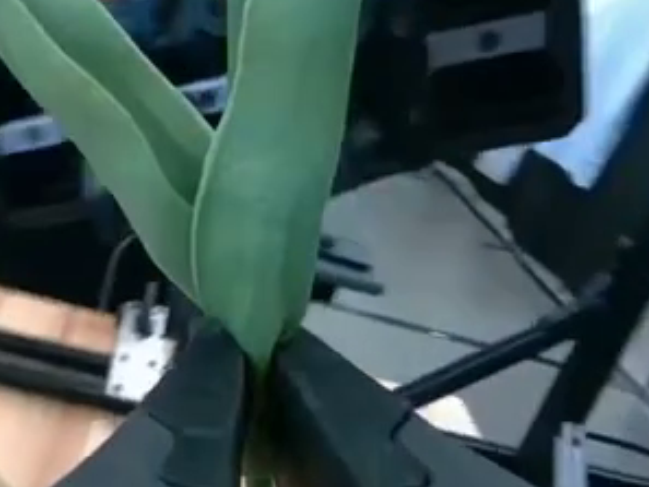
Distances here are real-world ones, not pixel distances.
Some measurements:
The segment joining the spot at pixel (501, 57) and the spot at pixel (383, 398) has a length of 15 centimetres.
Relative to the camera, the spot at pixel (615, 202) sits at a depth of 388 centimetres.
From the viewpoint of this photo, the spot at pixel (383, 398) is 8 centimetres away.
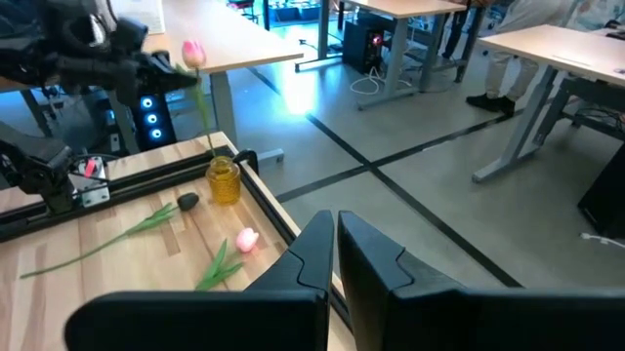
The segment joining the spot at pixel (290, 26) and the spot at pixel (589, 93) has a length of 398 centimetres.
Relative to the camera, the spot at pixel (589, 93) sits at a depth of 196 centimetres.
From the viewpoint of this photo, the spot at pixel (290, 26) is 489 centimetres away.
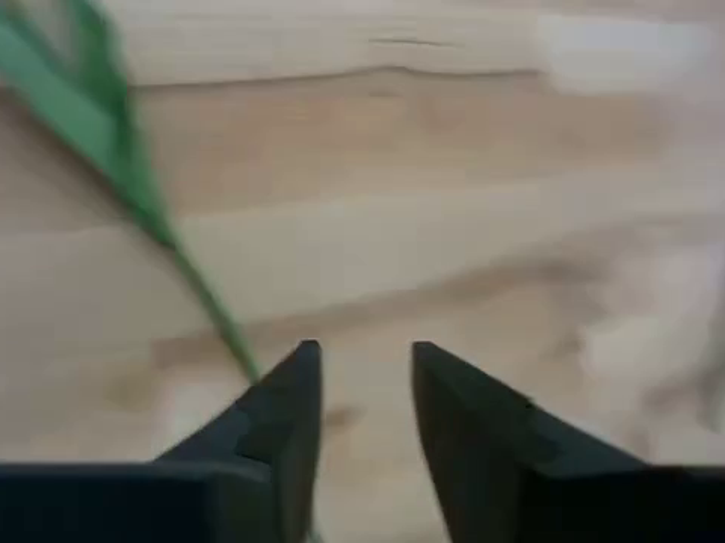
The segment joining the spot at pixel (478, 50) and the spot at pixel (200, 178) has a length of 15 centimetres.
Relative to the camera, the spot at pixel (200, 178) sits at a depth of 18 centimetres.
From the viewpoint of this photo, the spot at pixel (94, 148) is 15 centimetres away.
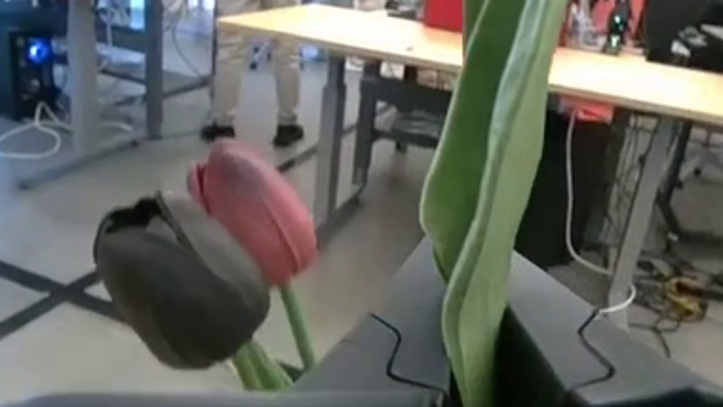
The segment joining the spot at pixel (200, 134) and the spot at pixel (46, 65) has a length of 88 centimetres.
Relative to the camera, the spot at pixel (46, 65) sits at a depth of 341 centimetres.
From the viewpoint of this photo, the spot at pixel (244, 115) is 383 centimetres away.
